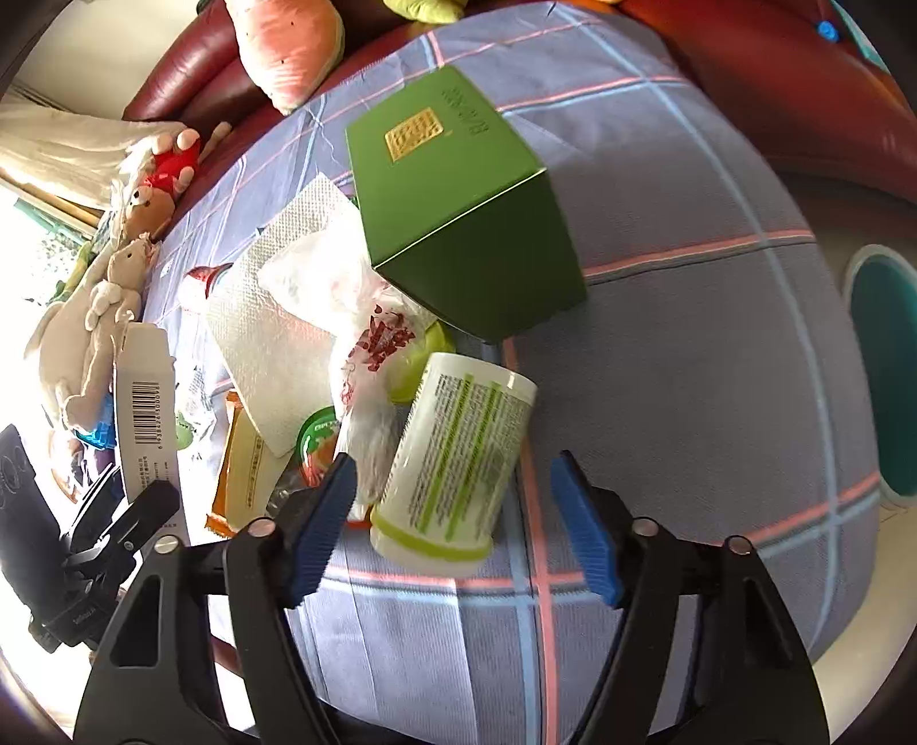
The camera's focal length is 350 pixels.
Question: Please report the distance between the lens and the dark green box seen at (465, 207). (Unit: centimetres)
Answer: 9.2 centimetres.

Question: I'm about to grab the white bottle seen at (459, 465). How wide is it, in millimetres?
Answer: 47 millimetres.

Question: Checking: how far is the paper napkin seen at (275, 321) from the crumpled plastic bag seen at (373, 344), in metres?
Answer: 0.087 metres.

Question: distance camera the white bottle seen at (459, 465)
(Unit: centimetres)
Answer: 12.8 centimetres.

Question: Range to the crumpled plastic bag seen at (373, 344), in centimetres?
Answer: 16.0 centimetres.

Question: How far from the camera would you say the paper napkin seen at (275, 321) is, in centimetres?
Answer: 20.1 centimetres.

